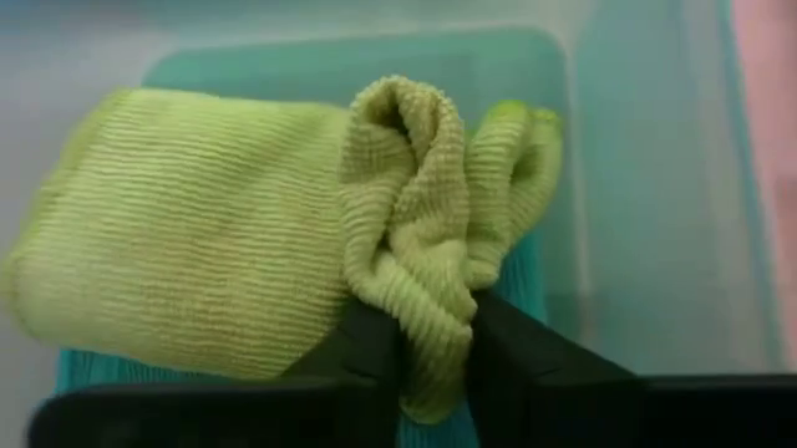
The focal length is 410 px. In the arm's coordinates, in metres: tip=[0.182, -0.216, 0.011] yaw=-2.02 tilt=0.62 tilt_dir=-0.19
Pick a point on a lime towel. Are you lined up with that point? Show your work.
Lime towel: pixel (429, 237)
Spot straight below the gripper: (435, 290)
Error right in the image ≈ 0.001 m
Error up in the image ≈ 0.009 m
Image right, in the arm's axes = (cos(yaw), sin(yaw)) = (cos(-2.02), sin(-2.02)) = (-0.434, -0.901)
Image up, in the arm's axes = (-sin(yaw), cos(yaw)) = (0.901, -0.434)
Move = error right × image right + error up × image up = 0.001 × (-0.434, -0.901) + 0.009 × (0.901, -0.434) = (0.008, -0.005) m
Goal = tip + move = (0.182, -0.216) + (0.008, -0.005) = (0.190, -0.221) m
Distance to move = √(0.008² + (-0.005)²) = 0.009 m
Lined up (within 0.02 m)? 0.009 < 0.02, so yes
